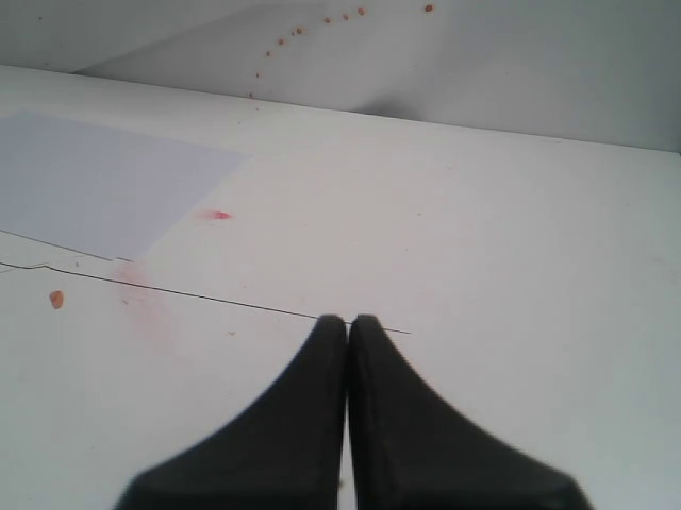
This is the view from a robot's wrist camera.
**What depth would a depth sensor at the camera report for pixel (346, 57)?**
680mm

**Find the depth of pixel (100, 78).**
758mm

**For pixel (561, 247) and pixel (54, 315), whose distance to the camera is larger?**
pixel (561, 247)

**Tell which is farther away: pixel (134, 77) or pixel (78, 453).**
pixel (134, 77)

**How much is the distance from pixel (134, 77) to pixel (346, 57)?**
307mm

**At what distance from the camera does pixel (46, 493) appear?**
270mm

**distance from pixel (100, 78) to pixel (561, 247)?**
654mm

